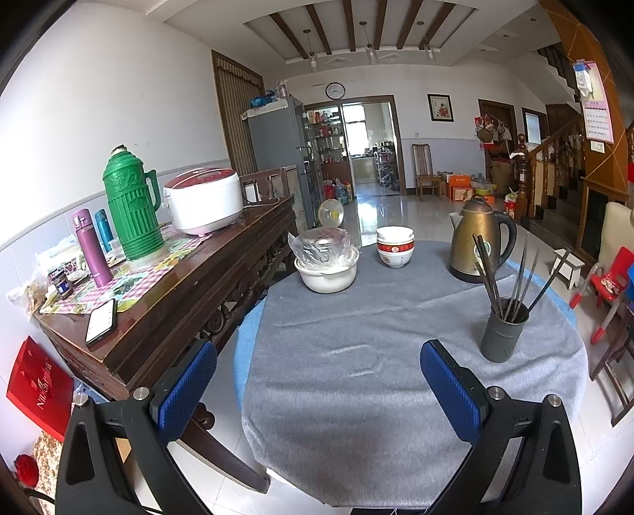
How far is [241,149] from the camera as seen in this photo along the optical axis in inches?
101.21

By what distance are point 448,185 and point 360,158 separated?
183.0 centimetres

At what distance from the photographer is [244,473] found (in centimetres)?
50.8

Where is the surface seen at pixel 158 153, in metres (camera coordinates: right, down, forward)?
(-1.163, -0.876, 1.362)

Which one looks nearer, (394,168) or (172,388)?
(172,388)

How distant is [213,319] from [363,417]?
1.270 feet

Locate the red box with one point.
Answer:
[37, 386]

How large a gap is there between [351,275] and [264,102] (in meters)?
2.907

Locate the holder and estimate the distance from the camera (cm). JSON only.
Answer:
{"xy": [503, 331], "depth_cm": 31.5}

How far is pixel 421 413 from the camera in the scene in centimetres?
30.8

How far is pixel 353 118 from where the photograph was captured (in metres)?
4.036

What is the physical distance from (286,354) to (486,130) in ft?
17.594

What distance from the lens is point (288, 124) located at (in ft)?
8.459

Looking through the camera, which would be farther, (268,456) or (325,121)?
(325,121)

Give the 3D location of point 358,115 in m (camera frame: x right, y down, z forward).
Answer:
(0.826, -3.039, 3.983)

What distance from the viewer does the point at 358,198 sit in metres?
4.580

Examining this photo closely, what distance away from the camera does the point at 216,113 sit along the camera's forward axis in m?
2.025

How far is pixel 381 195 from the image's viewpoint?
4.587 m

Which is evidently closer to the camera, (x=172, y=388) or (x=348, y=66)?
(x=172, y=388)
